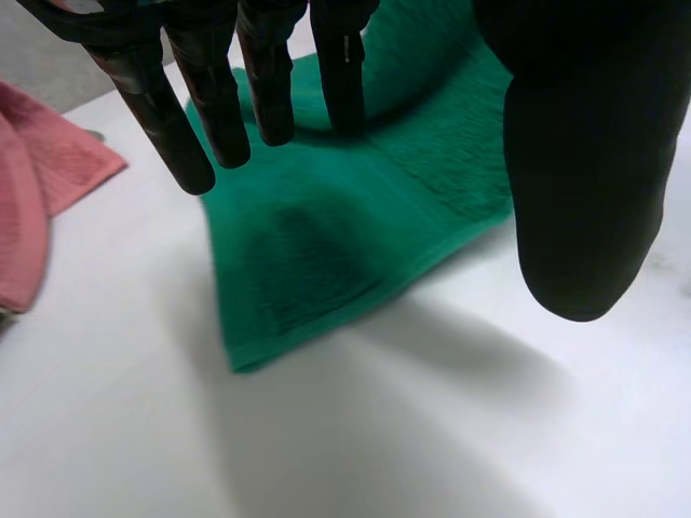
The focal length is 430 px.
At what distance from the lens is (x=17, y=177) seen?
0.30m

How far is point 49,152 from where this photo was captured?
0.33m
